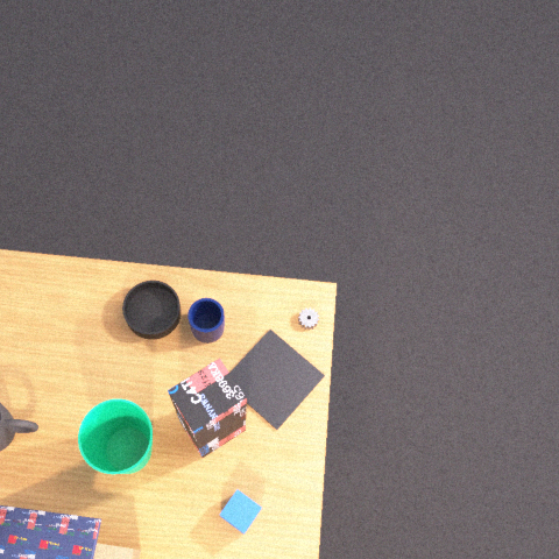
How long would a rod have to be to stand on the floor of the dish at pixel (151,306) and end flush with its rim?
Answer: 21 millimetres
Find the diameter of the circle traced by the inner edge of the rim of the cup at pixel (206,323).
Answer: 42 millimetres
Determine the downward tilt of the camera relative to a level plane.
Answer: 68°
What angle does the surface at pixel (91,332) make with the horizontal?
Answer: 0°
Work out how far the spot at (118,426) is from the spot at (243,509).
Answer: 203 millimetres
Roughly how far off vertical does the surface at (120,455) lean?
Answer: 90°
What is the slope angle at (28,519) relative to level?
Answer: 26°
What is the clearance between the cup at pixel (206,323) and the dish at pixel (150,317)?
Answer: 17 millimetres
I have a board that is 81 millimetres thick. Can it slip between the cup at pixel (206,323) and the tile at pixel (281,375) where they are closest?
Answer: no
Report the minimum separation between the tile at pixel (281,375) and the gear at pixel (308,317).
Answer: 33 millimetres
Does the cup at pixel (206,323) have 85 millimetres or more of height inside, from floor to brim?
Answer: no
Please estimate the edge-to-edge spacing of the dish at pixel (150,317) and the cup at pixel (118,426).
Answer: 122 millimetres
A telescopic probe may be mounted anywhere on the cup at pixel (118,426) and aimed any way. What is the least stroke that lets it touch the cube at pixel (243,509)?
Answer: 116 millimetres
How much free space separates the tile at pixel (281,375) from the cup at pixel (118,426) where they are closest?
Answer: 125 millimetres
